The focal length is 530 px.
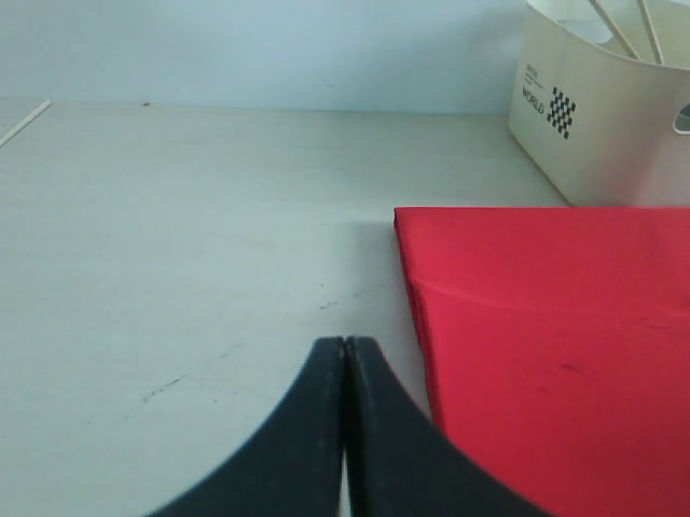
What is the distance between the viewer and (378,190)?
508 mm

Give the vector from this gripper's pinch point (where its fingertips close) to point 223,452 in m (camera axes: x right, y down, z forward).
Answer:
(-0.065, 0.084, 0.163)

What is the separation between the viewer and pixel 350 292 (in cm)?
38.7

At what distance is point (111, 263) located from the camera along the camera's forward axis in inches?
16.03

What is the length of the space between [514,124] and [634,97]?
0.197 m

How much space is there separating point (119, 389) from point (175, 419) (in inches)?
1.68

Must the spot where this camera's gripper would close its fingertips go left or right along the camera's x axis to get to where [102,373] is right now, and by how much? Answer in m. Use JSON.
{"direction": "left", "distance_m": 0.146}

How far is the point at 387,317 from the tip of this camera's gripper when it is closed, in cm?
25.1

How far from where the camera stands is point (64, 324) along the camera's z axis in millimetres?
354

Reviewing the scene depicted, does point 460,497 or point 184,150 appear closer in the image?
point 460,497

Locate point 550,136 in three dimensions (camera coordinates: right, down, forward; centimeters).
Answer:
(19.9, -9.4, 51.2)

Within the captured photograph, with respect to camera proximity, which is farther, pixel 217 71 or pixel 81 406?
pixel 217 71

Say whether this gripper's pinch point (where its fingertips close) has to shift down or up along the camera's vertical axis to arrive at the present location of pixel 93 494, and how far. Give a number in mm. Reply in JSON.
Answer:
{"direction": "down", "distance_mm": 96}

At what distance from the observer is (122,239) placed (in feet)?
1.416

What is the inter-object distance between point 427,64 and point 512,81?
0.105m

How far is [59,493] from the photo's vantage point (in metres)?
0.262

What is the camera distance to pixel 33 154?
54.5 cm

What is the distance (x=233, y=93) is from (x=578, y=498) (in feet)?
1.798

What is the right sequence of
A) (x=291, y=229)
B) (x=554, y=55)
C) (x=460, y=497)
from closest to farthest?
(x=460, y=497) < (x=291, y=229) < (x=554, y=55)

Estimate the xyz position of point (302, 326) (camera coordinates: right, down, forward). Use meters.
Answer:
(-0.028, 0.062, 0.358)

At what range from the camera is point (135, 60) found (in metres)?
0.626

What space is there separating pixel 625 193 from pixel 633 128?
0.058 metres

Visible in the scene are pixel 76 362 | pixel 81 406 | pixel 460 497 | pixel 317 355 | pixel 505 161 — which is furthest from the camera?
pixel 505 161

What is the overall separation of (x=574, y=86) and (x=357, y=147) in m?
0.221

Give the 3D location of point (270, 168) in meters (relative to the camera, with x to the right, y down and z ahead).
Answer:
(-0.074, -0.067, 0.537)

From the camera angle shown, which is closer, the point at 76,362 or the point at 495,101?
the point at 76,362

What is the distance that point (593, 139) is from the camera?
0.447 meters
